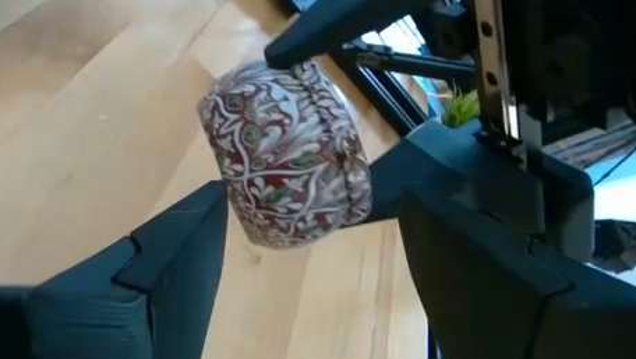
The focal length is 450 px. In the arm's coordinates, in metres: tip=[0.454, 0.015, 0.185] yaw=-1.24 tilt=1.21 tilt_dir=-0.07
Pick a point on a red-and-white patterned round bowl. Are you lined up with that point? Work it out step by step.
Red-and-white patterned round bowl: pixel (288, 151)
Going straight down, the gripper lands at: (12, 339)
Offset right in the image ≈ 0.001 m
Offset up in the image ≈ 0.019 m
Image right, in the arm's axes = (cos(yaw), sin(yaw)) = (cos(-1.24), sin(-1.24)) = (0.325, -0.946)
Image up, in the arm's axes = (-sin(yaw), cos(yaw)) = (0.946, 0.325)
Move = offset right * image right + offset up * image up = 0.001 * (0.325, -0.946) + 0.019 * (0.946, 0.325) = (0.018, 0.005) m
Goal = tip + move = (0.454, 0.015) + (0.018, 0.005) = (0.472, 0.020) m
Length of the move = sqrt(0.018^2 + 0.005^2) = 0.019 m
Lined up (within 0.02 m)? 0.019 < 0.02, so yes
